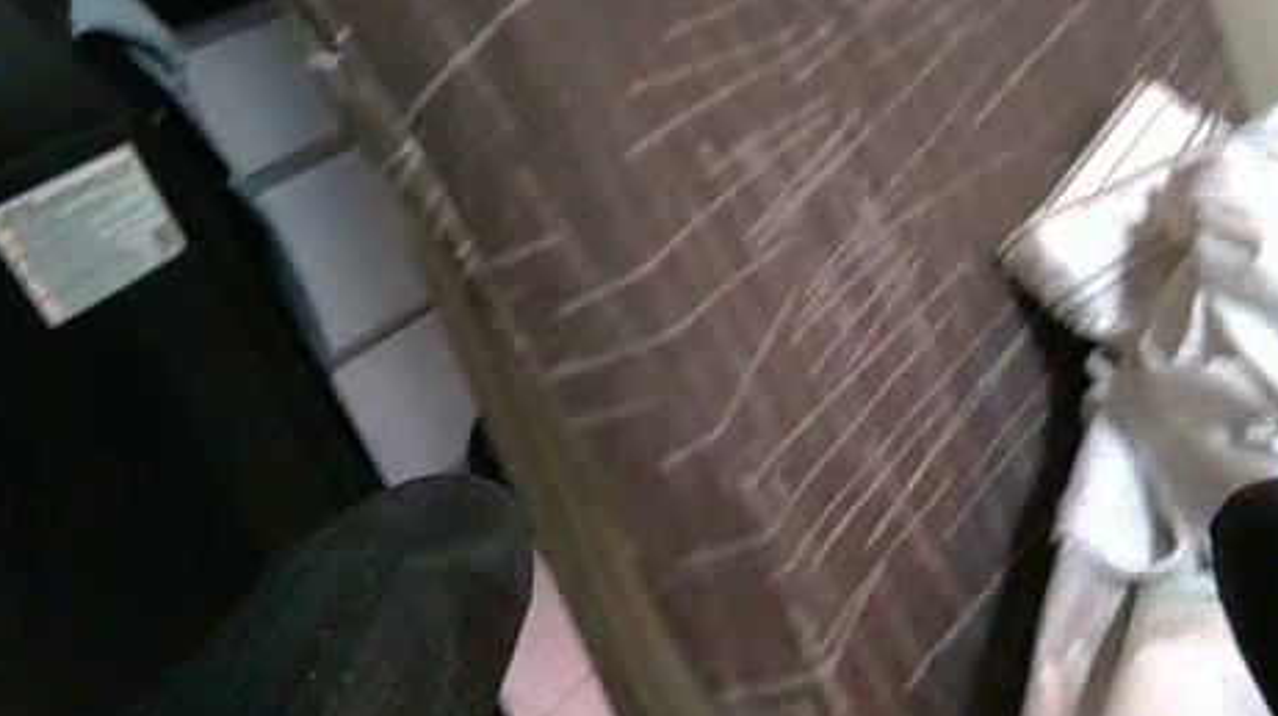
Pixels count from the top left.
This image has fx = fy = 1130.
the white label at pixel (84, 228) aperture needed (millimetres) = 63
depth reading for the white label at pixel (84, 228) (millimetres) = 436
